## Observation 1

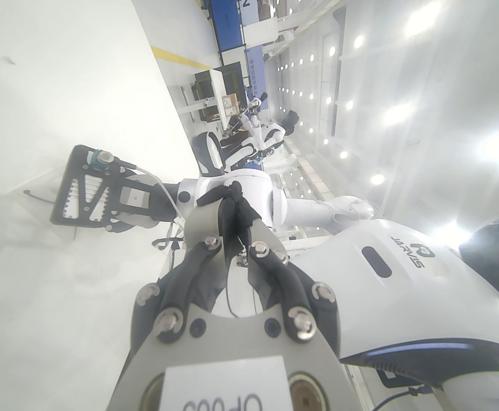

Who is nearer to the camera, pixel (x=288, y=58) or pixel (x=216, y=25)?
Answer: pixel (x=216, y=25)
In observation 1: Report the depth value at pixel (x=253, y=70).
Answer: 16.9 ft
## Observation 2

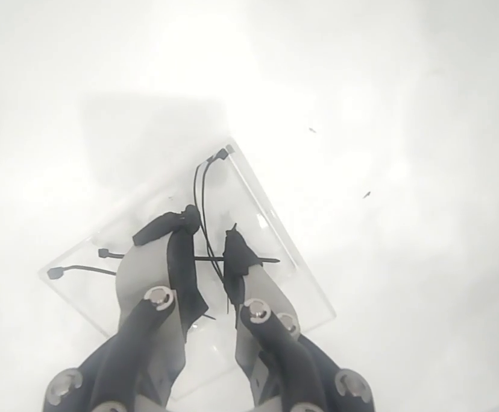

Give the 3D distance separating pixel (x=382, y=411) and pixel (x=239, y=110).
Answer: 0.8 ft
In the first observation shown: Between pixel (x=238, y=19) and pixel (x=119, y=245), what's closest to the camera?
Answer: pixel (x=119, y=245)
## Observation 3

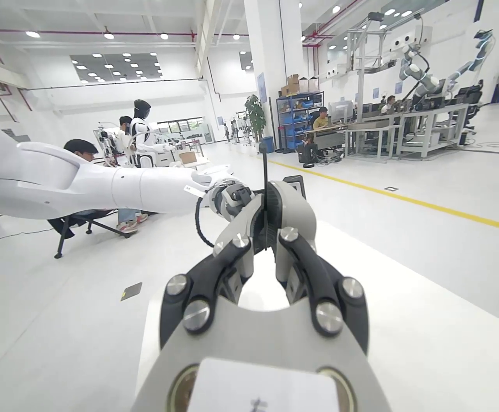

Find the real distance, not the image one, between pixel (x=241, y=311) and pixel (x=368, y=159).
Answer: 14.0 ft
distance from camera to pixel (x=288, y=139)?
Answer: 17.6 ft
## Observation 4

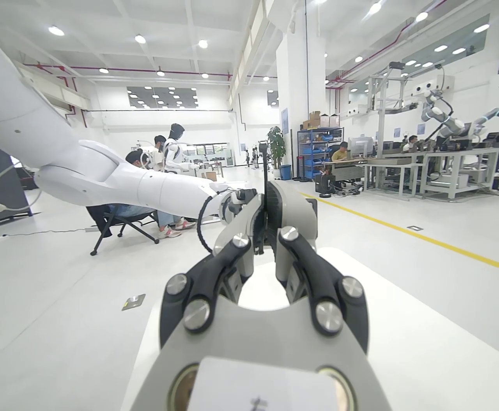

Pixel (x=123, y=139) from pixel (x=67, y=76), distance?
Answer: 7.2 ft
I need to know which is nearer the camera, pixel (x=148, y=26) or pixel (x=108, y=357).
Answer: pixel (x=108, y=357)
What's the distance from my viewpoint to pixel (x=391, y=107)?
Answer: 13.1 ft
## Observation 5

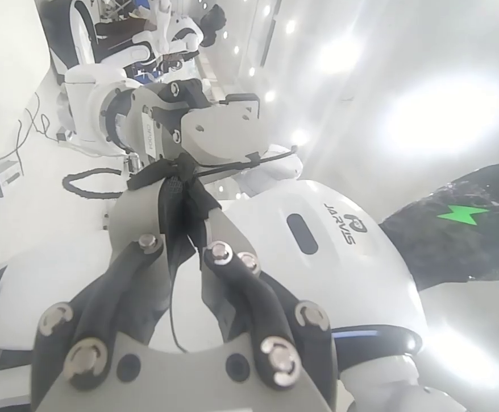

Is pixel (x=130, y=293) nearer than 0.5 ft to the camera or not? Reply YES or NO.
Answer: YES
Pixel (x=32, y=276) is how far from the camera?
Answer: 1.1 ft
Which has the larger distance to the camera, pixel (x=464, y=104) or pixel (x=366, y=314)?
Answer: pixel (x=464, y=104)
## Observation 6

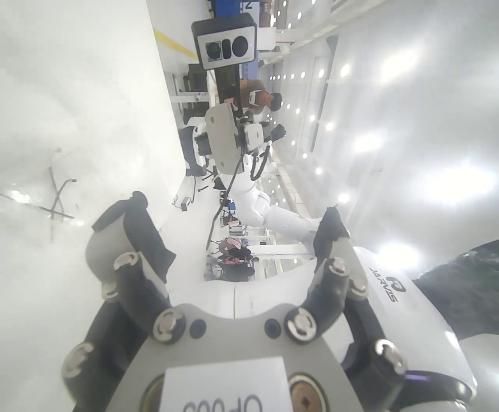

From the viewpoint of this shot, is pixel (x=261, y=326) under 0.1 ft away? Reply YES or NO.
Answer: NO
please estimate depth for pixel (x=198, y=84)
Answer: 8.5 ft
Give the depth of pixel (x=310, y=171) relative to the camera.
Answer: 18.8 ft
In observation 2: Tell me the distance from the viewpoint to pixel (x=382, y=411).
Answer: 0.7 ft
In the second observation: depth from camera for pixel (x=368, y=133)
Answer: 0.5 ft
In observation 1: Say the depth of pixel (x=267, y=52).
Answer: 18.8 ft
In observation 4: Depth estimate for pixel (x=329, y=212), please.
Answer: 9.4 ft
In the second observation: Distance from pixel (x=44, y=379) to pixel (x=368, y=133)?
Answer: 0.8 ft
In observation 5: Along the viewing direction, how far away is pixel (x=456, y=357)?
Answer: 12.5 ft
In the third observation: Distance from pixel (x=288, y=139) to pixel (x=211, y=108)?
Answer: 11.5 ft
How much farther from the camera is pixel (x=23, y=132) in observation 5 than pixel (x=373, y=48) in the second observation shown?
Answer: 4.0 ft
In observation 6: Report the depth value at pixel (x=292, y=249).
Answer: 17.9 ft
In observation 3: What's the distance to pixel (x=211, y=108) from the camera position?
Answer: 22.0 ft
